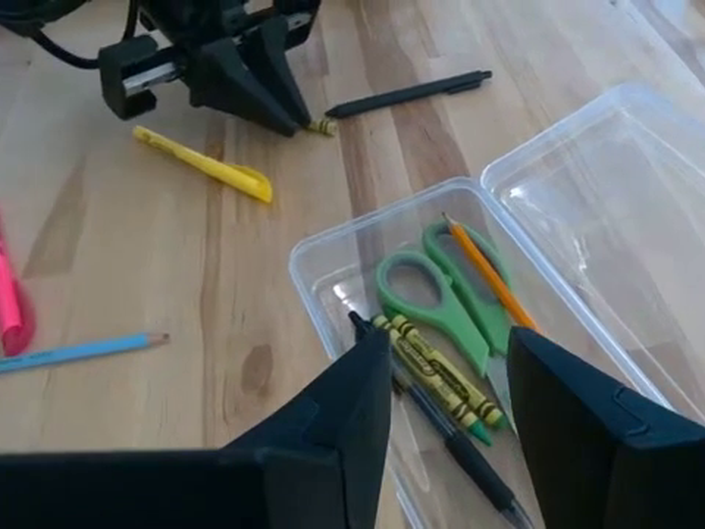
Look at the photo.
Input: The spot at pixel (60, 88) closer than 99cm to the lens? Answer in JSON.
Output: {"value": true}
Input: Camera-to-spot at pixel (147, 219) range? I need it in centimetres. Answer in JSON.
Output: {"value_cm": 34.3}
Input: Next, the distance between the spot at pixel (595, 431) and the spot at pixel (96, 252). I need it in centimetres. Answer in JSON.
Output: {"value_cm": 33.7}
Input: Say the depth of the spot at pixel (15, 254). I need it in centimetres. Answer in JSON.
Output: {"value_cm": 33.5}
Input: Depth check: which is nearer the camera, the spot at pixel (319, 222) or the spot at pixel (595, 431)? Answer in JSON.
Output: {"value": "spot at pixel (595, 431)"}
